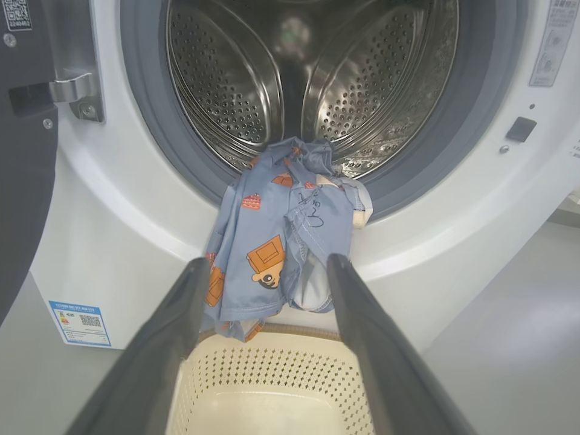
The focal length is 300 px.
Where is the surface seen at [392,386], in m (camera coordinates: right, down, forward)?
(0.022, 0.036, 0.062)

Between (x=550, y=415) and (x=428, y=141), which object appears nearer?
(x=428, y=141)

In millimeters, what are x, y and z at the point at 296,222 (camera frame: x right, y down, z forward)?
(5, 5, 300)

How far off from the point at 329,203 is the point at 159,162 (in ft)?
0.576

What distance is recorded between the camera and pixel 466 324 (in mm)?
714

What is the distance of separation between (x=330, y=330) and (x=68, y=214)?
14.41 inches

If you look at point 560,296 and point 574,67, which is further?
point 560,296

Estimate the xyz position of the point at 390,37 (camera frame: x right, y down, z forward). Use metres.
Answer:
(0.185, -0.334, 0.570)

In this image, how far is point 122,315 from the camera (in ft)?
1.284

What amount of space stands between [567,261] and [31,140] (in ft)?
4.874

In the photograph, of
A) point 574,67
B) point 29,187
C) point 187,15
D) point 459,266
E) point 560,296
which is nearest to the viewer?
point 29,187

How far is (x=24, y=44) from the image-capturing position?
0.172 m

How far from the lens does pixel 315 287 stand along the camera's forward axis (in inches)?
12.26

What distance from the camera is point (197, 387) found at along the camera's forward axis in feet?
1.358

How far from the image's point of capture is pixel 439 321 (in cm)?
45.7

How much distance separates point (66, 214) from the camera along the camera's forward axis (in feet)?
0.946

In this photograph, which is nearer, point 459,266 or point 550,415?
point 459,266

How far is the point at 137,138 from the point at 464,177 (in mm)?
335

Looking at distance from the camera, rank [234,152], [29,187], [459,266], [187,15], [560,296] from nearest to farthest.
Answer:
1. [29,187]
2. [459,266]
3. [187,15]
4. [234,152]
5. [560,296]

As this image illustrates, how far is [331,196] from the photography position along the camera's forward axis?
320mm

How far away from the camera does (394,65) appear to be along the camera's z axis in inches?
23.55

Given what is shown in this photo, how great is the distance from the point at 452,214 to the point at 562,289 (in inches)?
35.60

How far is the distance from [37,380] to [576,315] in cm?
126.2
